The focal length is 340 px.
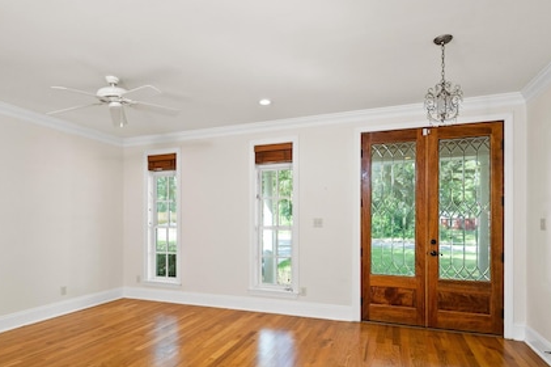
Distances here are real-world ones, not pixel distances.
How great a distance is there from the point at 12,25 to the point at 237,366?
10.8ft

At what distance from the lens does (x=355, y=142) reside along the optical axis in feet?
15.5

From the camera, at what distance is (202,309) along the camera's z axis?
195 inches

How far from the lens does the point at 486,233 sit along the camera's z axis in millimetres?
4159

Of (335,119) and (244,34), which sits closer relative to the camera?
(244,34)

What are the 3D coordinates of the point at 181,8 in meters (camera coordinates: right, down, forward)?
(-0.64, -1.15, 2.33)

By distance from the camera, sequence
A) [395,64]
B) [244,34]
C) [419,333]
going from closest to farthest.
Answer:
[244,34] → [395,64] → [419,333]

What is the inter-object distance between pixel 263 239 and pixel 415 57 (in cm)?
319

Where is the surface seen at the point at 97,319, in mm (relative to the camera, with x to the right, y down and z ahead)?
(-2435, 1856, 4380)

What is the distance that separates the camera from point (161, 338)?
3.69 metres

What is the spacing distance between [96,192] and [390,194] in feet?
14.7

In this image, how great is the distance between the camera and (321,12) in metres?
2.43

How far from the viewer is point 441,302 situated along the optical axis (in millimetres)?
4187

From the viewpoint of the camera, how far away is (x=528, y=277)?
3.91 metres

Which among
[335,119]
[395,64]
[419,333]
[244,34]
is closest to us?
[244,34]

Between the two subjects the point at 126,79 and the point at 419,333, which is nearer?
the point at 126,79

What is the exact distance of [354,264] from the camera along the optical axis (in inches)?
179

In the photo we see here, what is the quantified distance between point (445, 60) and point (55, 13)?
3.14 meters

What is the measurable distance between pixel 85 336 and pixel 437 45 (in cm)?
461

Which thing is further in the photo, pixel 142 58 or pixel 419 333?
pixel 419 333

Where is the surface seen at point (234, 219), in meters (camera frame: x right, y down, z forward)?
(-0.64, 0.57, 5.20)

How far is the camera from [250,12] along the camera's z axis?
241 cm

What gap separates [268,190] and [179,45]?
282cm
